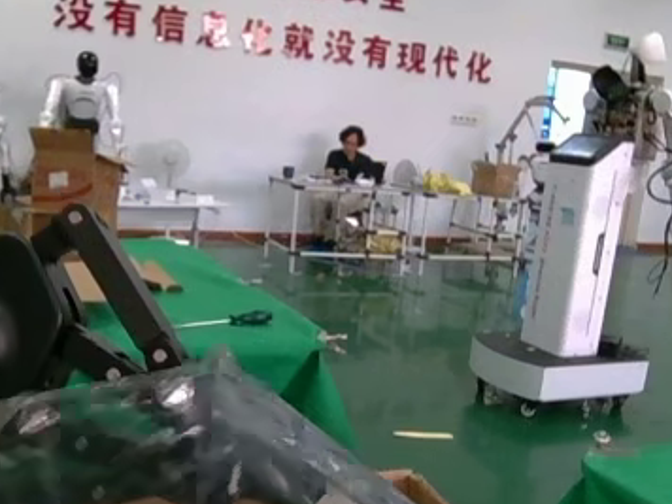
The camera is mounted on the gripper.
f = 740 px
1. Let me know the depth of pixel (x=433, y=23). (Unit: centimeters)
653.6
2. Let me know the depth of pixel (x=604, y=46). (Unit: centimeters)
709.3
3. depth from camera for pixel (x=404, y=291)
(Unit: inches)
206.5
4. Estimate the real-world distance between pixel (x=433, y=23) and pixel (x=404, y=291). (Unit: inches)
103.2
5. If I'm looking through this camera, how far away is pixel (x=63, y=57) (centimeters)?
546.4
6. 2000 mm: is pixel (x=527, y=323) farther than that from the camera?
yes
